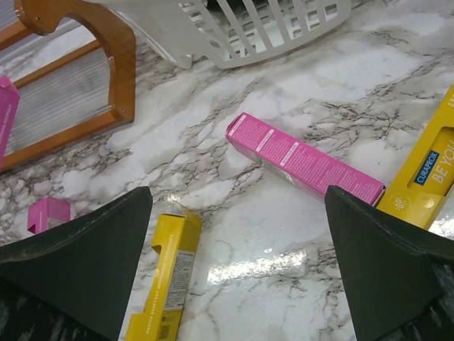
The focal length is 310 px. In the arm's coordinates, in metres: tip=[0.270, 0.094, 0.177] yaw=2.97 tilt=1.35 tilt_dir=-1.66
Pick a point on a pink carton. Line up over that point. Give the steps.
Pink carton: at (308, 168)
Going straight down, the gripper lands at: (310, 248)
Offset right in the picture ≈ 0.014 m
Offset up in the picture ≈ 0.062 m
Picture right, in the arm's axes = (cos(yaw), sin(yaw)) = (cos(2.97), sin(2.97)) = (-0.985, 0.171)
Picture up, in the arm's axes = (-sin(yaw), cos(yaw)) = (-0.171, -0.985)
Move = offset right * picture right + offset up * picture up = 0.014 * (-0.985, 0.171) + 0.062 * (-0.171, -0.985) = (-0.024, -0.059) m
Goal = tip + move = (0.270, 0.094) + (-0.024, -0.059) = (0.246, 0.035) m
Distance to move = sqrt((-0.024)^2 + (-0.059)^2) = 0.064 m
Already lined up (within 0.02 m)? 0.064 >= 0.02, so no
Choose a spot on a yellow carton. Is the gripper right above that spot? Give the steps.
Yellow carton: at (415, 197)
Going straight down, the gripper lands at: (310, 248)
Offset right in the picture ≈ 0.092 m
Offset up in the picture ≈ 0.025 m
Picture right, in the arm's axes = (cos(yaw), sin(yaw)) = (cos(2.97), sin(2.97)) = (-0.985, 0.171)
Picture up, in the arm's axes = (-sin(yaw), cos(yaw)) = (-0.171, -0.985)
Move = offset right * picture right + offset up * picture up = 0.092 * (-0.985, 0.171) + 0.025 * (-0.171, -0.985) = (-0.095, -0.009) m
Goal = tip + move = (0.270, 0.094) + (-0.095, -0.009) = (0.175, 0.085) m
Distance to move = sqrt((-0.095)^2 + (-0.009)^2) = 0.095 m
Lined up (within 0.02 m)? 0.095 >= 0.02, so no
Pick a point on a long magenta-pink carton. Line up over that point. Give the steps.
Long magenta-pink carton: at (7, 93)
Going straight down, the gripper lands at: (310, 248)
Offset right in the picture ≈ -0.308 m
Offset up in the picture ≈ 0.177 m
Picture right, in the arm's axes = (cos(yaw), sin(yaw)) = (cos(2.97), sin(2.97)) = (-0.985, 0.171)
Picture up, in the arm's axes = (-sin(yaw), cos(yaw)) = (-0.171, -0.985)
Move = offset right * picture right + offset up * picture up = -0.308 * (-0.985, 0.171) + 0.177 * (-0.171, -0.985) = (0.273, -0.227) m
Goal = tip + move = (0.270, 0.094) + (0.273, -0.227) = (0.543, -0.133) m
Distance to move = sqrt(0.273^2 + (-0.227)^2) = 0.355 m
Already lined up (within 0.02 m)? 0.355 >= 0.02, so no
